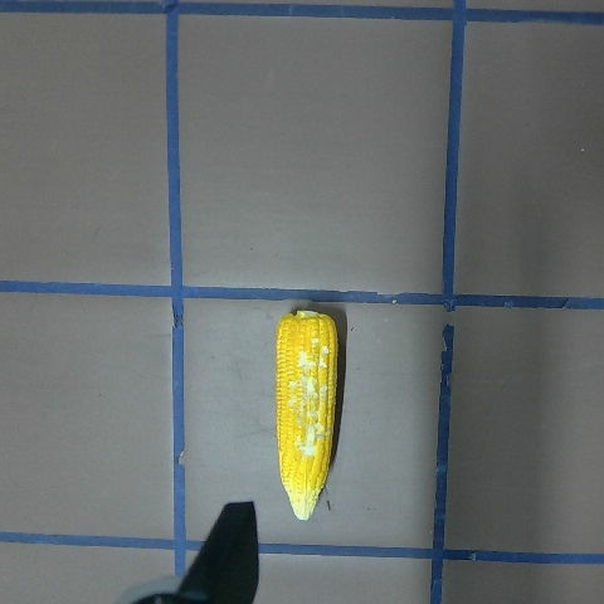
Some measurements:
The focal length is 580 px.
Whats the length of the corn
Round it. Answer: 18cm
I'm curious how wide the corn is. Round it. Answer: 5cm
